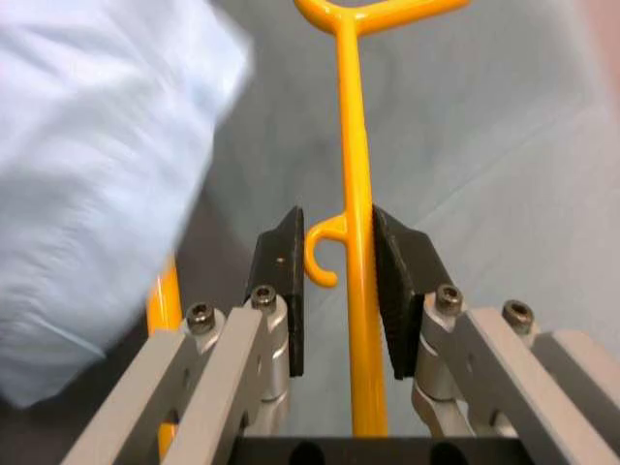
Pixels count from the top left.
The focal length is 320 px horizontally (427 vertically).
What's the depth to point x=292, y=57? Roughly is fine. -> That's 30 cm.
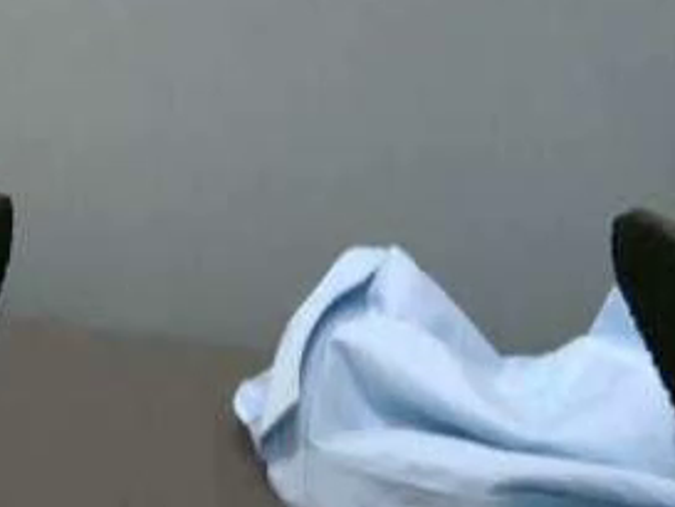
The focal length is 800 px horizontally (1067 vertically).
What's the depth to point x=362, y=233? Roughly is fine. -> That's 69 cm.
